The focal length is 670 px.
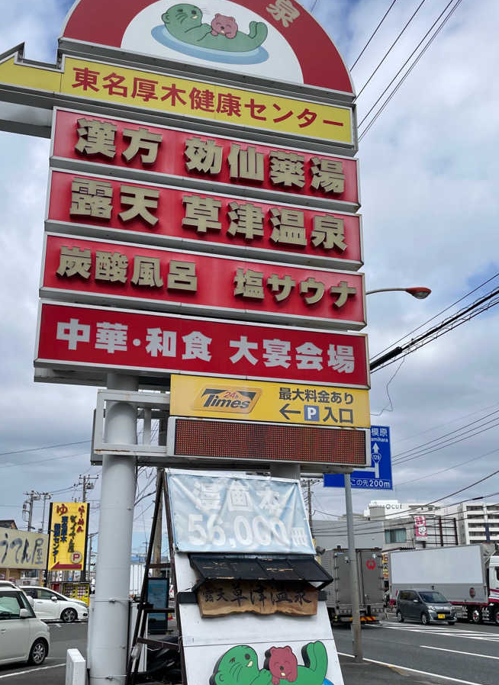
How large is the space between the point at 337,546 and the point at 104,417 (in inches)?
1022

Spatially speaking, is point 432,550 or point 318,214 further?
point 432,550

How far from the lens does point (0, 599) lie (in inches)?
600

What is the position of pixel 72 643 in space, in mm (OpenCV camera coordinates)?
(-5867, 9958, 22255)

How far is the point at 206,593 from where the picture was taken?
6.67 metres

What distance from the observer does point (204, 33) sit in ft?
39.6

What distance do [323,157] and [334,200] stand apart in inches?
34.1

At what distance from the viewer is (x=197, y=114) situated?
11.4 meters

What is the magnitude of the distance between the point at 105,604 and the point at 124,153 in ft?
22.0

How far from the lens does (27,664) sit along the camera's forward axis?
53.6 ft

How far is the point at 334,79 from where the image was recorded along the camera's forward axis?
12.5 meters

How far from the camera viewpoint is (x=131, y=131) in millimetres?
10817

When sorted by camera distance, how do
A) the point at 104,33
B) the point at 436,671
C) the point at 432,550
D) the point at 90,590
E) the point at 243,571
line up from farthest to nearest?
the point at 90,590
the point at 432,550
the point at 436,671
the point at 104,33
the point at 243,571

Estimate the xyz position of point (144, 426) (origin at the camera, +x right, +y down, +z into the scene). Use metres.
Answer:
(-1.52, 1.21, 9.75)

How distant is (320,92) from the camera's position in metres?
12.3

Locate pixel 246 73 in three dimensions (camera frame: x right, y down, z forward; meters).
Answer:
(-0.05, -4.79, 11.94)

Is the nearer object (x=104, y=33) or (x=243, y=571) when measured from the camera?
(x=243, y=571)

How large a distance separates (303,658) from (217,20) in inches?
423

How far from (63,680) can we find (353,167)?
1134cm

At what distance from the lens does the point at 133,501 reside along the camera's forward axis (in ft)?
31.9

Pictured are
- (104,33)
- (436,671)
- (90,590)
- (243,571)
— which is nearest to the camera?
(243,571)

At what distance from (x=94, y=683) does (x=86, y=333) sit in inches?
183

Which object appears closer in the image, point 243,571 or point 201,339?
point 243,571
